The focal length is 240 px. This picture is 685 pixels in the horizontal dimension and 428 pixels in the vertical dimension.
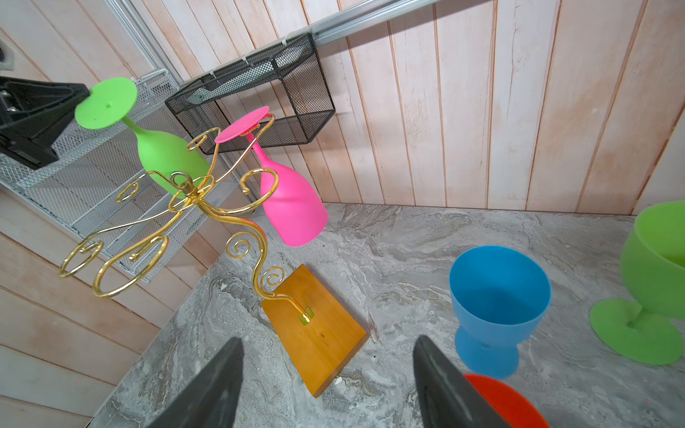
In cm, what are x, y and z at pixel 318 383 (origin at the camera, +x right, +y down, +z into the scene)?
(-3.8, 24.3, 37.1)

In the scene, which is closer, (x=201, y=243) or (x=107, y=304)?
(x=107, y=304)

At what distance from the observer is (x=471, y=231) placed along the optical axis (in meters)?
0.49

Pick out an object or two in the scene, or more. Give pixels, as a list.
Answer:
- blue glass (496, 295)

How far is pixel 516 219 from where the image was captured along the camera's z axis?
47.6 cm

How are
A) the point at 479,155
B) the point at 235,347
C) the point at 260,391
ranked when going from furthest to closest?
the point at 479,155 > the point at 260,391 > the point at 235,347

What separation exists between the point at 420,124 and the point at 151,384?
741 mm

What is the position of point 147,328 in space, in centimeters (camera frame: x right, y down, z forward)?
(-52.6, 28.9, 62.1)

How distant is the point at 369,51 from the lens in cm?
42.7

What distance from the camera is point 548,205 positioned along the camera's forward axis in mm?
484

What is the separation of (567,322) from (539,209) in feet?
0.72

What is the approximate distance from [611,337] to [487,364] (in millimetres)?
147

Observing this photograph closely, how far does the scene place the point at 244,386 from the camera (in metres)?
0.42

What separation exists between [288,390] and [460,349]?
0.28 meters

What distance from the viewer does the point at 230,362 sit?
8.0cm

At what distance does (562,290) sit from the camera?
0.38 m

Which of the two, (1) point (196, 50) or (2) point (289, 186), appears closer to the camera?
(2) point (289, 186)

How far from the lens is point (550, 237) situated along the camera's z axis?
43.5 cm
